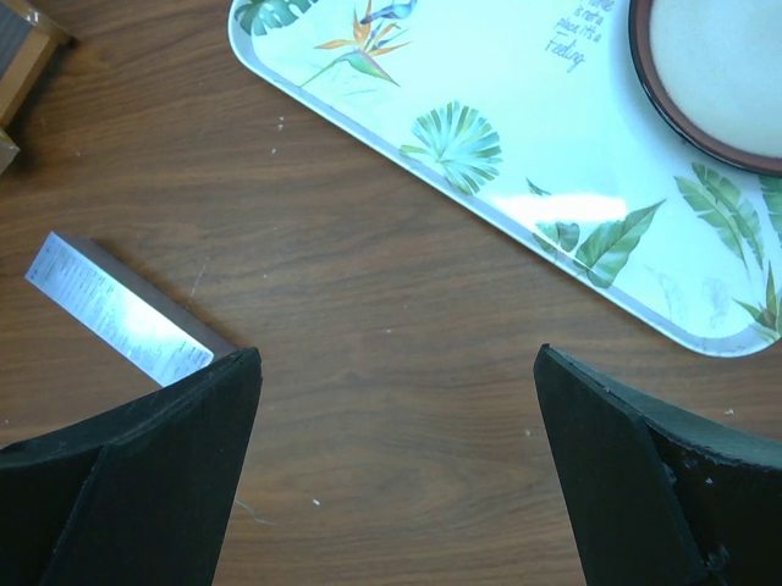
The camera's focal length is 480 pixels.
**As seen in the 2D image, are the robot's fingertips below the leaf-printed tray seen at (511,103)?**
Yes.

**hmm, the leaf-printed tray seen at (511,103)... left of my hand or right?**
Right.

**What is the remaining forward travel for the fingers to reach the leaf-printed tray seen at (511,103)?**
23.8 cm.

